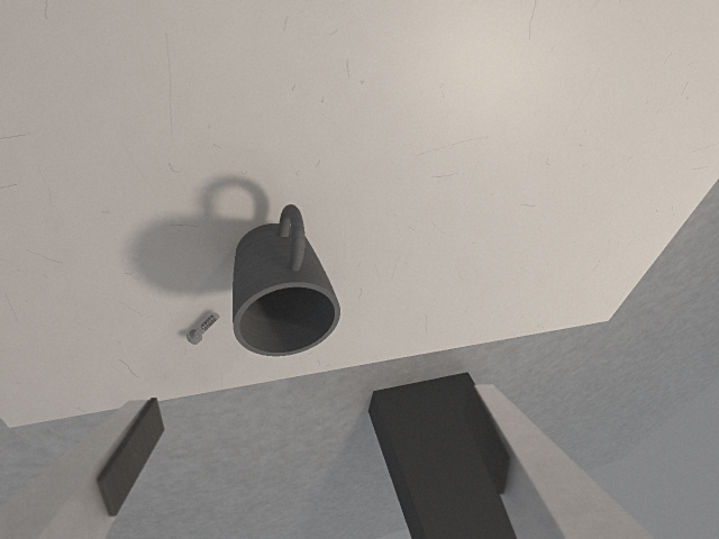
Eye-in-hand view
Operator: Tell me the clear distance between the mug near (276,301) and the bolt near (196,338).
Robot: 0.053 meters.
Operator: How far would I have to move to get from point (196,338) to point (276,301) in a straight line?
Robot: 0.103 meters.
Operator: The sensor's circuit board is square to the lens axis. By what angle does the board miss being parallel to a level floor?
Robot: 45°.
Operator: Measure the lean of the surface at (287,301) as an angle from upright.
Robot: 6°.
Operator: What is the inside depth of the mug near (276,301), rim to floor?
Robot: 0.083 meters.
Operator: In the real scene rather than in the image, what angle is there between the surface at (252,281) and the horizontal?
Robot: 88°.
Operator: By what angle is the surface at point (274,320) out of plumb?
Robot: 4°.
